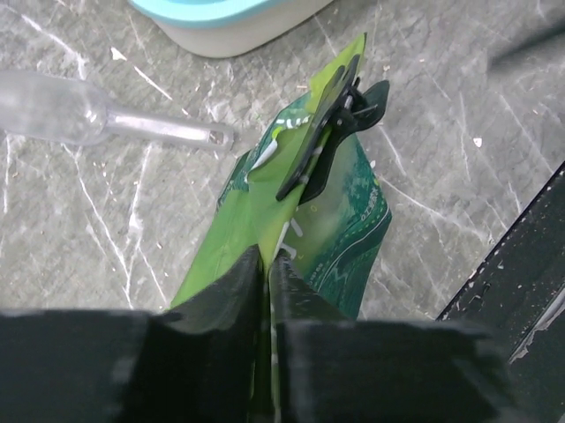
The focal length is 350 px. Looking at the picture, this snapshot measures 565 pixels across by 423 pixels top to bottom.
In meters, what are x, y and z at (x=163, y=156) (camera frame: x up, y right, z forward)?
(0.057, -0.117, 0.342)

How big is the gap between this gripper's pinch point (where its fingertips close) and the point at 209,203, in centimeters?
19.4

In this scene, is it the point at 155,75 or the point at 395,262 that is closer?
the point at 395,262

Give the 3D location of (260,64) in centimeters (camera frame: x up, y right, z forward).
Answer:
(15.7, -2.1, 36.1)

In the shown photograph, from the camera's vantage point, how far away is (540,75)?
0.349 m

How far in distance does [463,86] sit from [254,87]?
0.213m

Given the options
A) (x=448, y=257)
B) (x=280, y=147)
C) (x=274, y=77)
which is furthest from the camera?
(x=274, y=77)

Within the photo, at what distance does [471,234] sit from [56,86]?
44.5 cm

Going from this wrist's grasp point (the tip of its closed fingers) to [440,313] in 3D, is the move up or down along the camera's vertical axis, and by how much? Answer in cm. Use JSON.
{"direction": "down", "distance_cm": 7.0}

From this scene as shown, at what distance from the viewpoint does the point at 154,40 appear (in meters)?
0.372

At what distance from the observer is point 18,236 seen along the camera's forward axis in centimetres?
32.9

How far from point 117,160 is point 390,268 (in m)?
0.283

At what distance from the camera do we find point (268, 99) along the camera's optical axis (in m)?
0.352

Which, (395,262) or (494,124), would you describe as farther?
(494,124)

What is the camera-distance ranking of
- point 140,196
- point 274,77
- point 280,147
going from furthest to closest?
1. point 274,77
2. point 140,196
3. point 280,147

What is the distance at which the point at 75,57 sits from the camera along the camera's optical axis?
1.215 ft

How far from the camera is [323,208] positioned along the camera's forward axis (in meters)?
0.180

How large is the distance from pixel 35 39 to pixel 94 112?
0.391ft

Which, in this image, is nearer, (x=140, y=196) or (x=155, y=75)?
(x=140, y=196)

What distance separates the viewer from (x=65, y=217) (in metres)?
0.332

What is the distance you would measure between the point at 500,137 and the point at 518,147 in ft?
0.063

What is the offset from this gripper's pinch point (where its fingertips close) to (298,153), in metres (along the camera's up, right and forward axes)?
(0.044, 0.014, 0.003)

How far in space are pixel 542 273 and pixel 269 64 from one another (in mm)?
328

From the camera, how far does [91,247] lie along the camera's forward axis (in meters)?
0.325

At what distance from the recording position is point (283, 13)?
1.052 ft

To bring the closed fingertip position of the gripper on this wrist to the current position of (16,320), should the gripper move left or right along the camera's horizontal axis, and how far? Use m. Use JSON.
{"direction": "left", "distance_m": 0.020}

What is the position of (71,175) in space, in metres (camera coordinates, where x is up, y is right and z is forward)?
(0.038, -0.209, 0.341)
